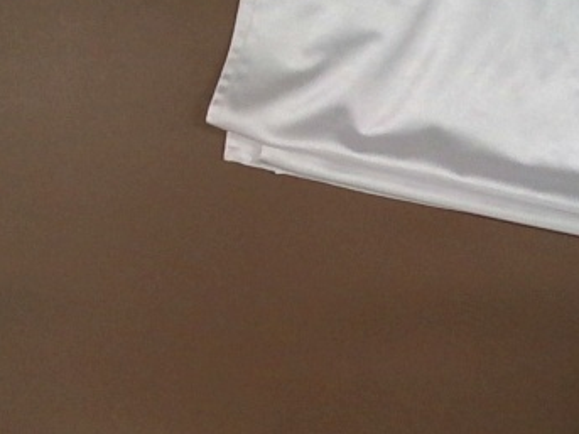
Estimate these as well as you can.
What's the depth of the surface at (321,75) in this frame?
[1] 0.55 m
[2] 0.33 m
[1] 0.55 m
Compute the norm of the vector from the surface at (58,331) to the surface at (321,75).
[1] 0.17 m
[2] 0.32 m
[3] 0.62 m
[2] 0.32 m
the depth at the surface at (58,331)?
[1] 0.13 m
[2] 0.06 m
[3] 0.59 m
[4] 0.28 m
[3] 0.59 m
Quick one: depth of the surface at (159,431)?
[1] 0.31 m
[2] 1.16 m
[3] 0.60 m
[3] 0.60 m
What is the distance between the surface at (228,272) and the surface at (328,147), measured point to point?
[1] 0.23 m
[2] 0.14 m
[2] 0.14 m
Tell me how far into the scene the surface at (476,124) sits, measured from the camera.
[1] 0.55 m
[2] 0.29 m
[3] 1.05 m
[1] 0.55 m
